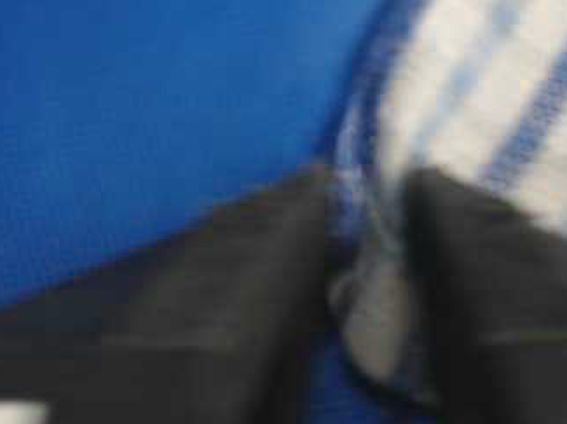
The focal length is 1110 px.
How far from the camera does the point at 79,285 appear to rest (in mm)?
119

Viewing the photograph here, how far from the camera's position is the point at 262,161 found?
167 mm

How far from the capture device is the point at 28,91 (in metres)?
0.172

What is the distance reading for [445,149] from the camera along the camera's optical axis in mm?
167

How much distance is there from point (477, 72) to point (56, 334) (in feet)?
0.298

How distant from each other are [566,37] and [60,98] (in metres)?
0.080

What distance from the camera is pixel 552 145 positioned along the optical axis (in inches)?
6.66

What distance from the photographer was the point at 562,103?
0.561 feet

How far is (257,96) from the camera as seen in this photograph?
170 mm

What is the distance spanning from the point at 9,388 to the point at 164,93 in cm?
7.9

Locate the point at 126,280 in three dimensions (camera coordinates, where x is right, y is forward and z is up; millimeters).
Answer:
(-16, 115, -7)

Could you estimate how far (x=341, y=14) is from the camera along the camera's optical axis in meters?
0.173

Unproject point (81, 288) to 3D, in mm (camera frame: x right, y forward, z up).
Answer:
(-21, 117, -8)

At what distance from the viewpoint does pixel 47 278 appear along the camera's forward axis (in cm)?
11.5

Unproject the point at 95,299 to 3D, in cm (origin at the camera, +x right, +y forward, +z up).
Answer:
(-1.8, 11.1, -0.9)
